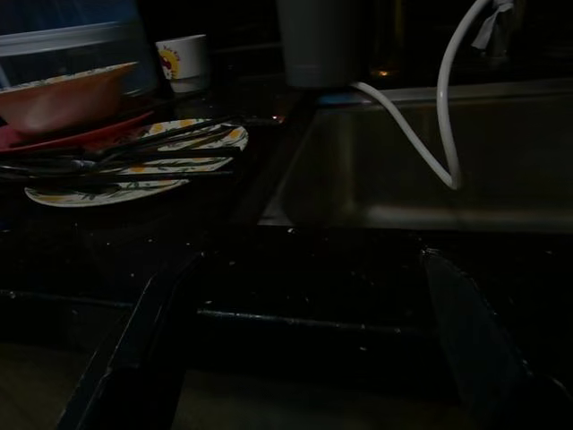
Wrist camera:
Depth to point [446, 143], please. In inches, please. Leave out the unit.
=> 14.5
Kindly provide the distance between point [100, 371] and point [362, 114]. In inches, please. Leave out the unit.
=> 19.9
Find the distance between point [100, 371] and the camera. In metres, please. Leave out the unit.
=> 0.064
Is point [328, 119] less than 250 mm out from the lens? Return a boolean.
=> False
